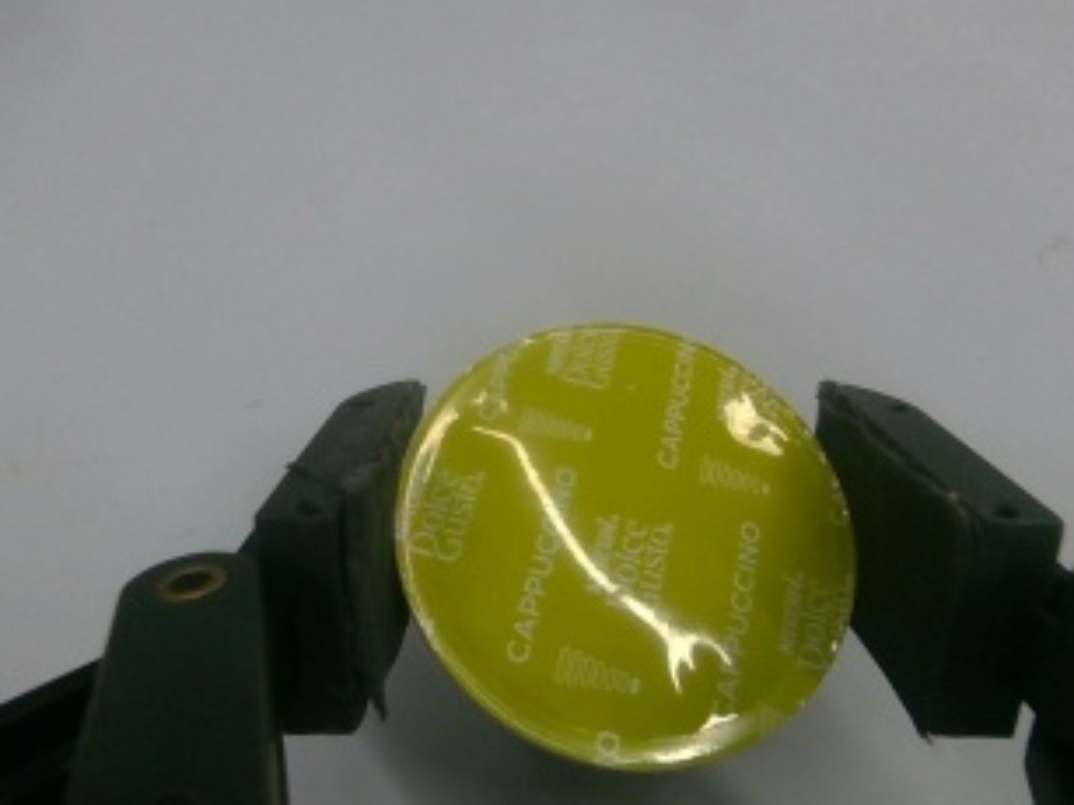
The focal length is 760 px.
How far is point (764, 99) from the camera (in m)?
0.189
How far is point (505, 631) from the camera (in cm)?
6.6
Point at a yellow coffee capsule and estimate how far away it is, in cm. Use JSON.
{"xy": [624, 537], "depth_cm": 7.1}
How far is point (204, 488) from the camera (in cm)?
12.1
